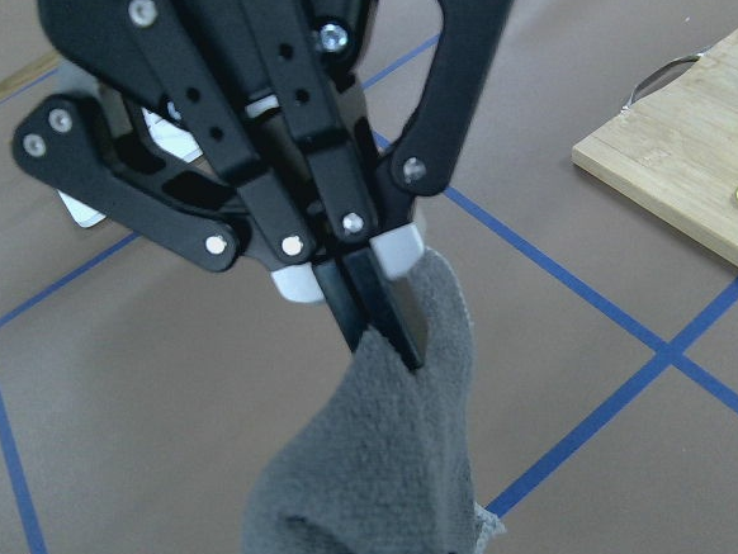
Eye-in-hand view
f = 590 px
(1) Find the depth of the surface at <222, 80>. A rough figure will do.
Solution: 132 millimeters
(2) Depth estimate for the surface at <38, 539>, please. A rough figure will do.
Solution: 400 millimeters
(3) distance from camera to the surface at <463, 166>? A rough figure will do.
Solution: 511 millimeters
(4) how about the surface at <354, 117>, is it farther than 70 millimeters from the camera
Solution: yes
